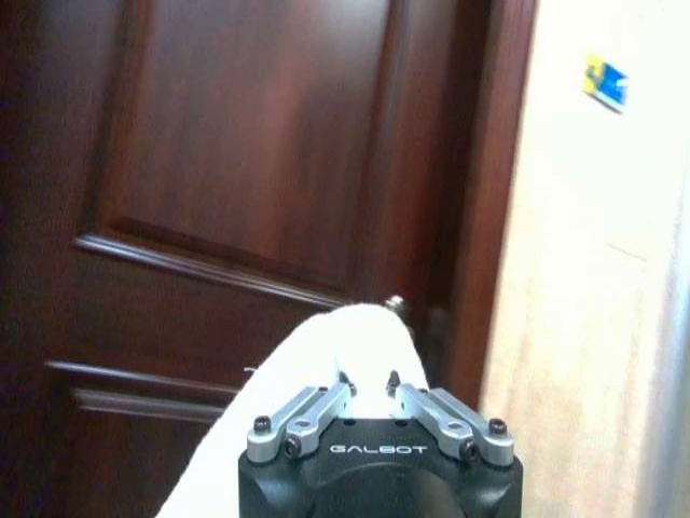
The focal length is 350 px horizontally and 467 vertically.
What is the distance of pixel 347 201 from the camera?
63.0 cm

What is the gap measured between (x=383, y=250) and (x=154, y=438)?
436mm

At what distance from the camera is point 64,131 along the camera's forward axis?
49.1 cm

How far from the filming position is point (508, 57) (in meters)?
0.605

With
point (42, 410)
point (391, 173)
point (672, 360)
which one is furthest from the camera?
point (672, 360)

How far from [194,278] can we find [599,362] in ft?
2.518

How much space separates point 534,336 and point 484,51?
0.399 meters

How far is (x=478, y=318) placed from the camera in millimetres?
586

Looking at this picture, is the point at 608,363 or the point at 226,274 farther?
the point at 608,363

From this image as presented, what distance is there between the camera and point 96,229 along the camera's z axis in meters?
0.505

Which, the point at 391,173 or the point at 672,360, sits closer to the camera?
the point at 391,173

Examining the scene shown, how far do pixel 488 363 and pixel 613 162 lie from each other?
0.418 meters

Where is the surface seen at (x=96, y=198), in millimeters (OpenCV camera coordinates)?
(-366, -69, 505)

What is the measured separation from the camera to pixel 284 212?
59.4 cm

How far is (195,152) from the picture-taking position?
54.7cm

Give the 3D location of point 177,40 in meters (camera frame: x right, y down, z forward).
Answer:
(-0.264, -0.254, 0.536)

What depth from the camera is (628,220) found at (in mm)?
724

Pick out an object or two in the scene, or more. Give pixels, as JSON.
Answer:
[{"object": "towel", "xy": [283, 372]}]
